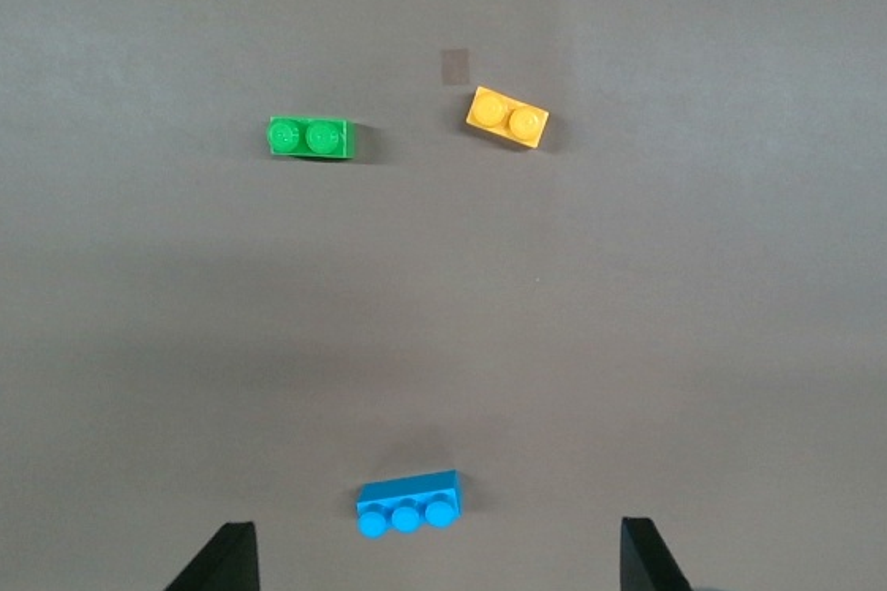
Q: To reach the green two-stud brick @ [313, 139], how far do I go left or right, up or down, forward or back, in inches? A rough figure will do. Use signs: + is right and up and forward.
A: (-5, 6, 13)
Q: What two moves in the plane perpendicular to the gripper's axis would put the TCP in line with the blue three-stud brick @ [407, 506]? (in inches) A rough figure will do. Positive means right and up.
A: (-2, -6)
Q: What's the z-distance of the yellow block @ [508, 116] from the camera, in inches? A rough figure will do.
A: 20
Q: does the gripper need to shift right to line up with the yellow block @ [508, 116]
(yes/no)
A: Yes.
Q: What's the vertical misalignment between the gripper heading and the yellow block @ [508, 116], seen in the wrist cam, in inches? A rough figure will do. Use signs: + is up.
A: 7
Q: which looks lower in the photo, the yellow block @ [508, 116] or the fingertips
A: The fingertips.
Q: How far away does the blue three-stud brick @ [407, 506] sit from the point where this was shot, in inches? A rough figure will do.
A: 22
